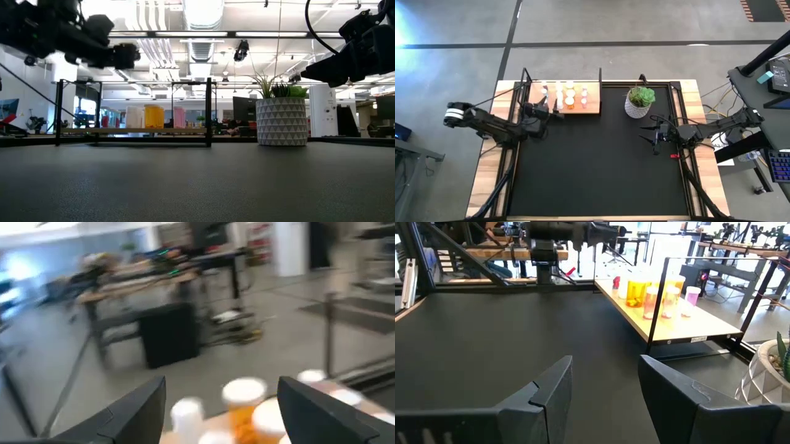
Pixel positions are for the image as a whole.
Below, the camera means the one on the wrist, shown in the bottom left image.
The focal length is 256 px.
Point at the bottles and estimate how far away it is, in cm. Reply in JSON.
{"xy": [244, 403], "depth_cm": 25.9}
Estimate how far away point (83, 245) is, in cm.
389.6
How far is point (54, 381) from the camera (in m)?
2.728
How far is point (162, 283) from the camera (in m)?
2.792
